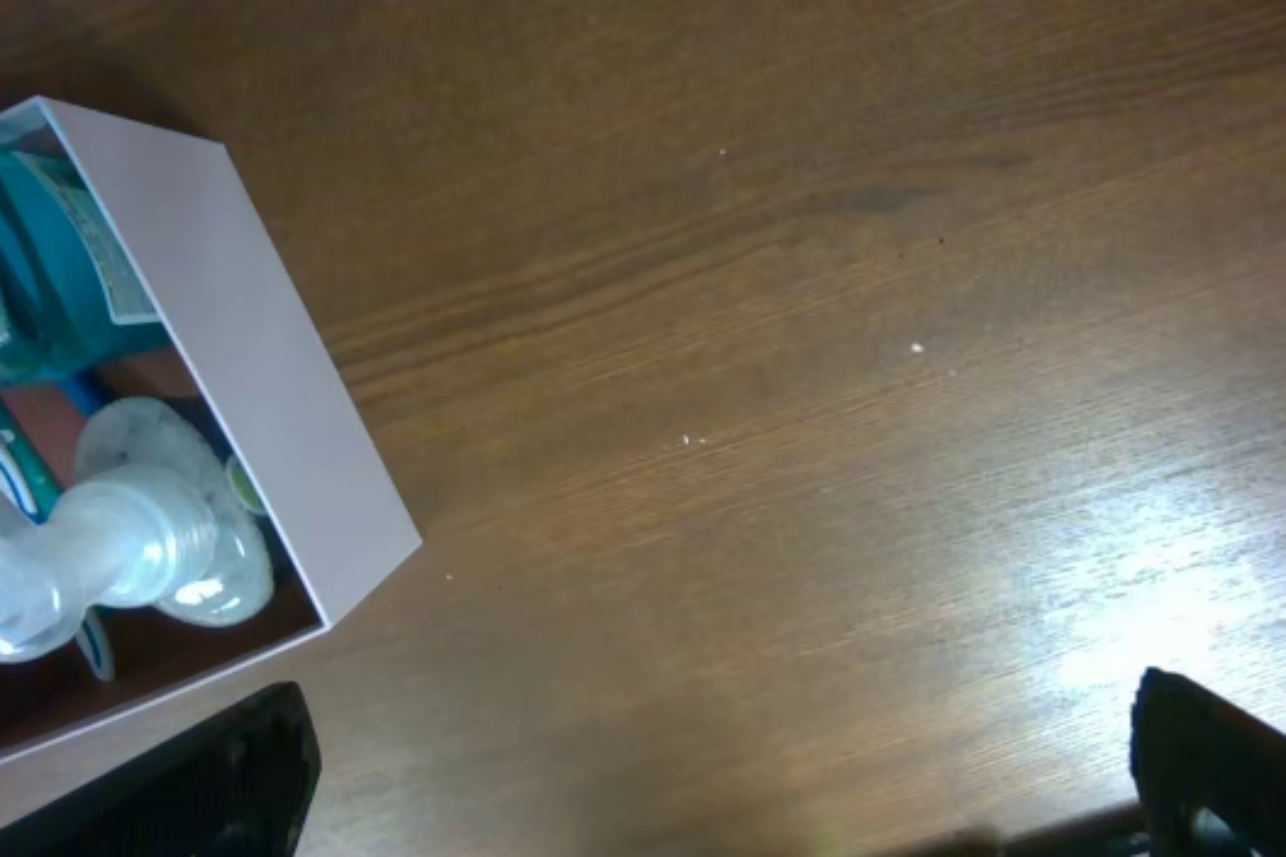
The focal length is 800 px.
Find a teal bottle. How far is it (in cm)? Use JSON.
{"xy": [35, 308], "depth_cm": 22.7}
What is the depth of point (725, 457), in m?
0.354
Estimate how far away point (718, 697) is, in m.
0.378
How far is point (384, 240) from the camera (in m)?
0.338
